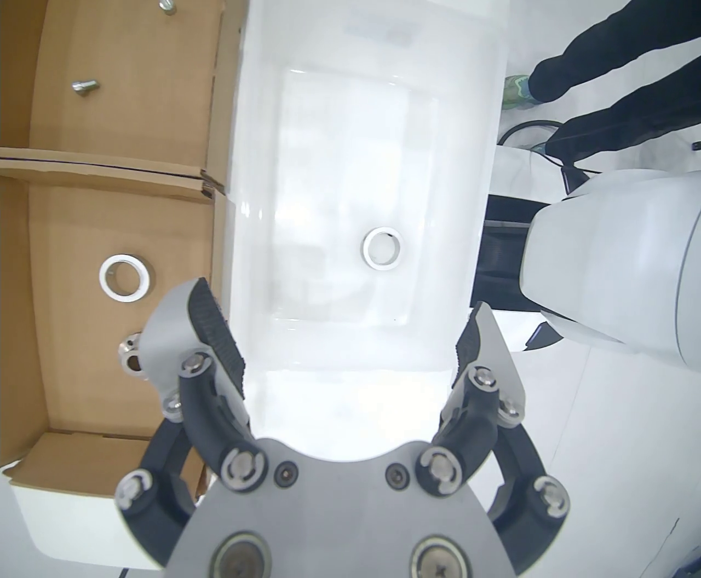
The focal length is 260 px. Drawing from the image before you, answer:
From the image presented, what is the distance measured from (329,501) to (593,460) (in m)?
2.465

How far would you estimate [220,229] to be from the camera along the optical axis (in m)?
0.239

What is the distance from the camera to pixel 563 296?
0.320 m

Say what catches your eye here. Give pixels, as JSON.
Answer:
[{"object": "bolt", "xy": [166, 6]}]

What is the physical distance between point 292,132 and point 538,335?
0.900 metres

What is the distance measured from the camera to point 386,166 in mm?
289

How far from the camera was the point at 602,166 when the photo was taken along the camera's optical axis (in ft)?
3.693

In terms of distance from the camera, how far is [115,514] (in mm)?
318

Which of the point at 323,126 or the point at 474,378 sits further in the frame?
the point at 323,126

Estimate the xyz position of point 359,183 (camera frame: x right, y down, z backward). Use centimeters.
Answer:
(2.0, -12.0, -28.8)

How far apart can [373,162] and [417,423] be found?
34.2 centimetres

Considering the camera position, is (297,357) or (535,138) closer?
(297,357)

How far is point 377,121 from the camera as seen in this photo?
0.279 meters

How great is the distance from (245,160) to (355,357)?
0.834 ft

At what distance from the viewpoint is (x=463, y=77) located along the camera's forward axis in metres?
0.281

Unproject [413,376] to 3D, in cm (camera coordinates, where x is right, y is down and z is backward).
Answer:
(9.4, 11.1, -34.5)

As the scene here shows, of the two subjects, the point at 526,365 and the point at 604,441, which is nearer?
the point at 526,365

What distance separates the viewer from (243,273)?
0.285m
